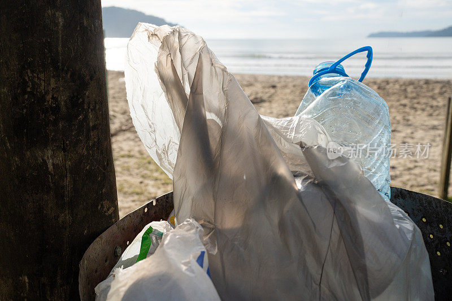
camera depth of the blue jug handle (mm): 868
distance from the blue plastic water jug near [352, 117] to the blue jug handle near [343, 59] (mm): 117
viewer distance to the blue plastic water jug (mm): 928
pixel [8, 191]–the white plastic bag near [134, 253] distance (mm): 191
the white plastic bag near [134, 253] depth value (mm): 727
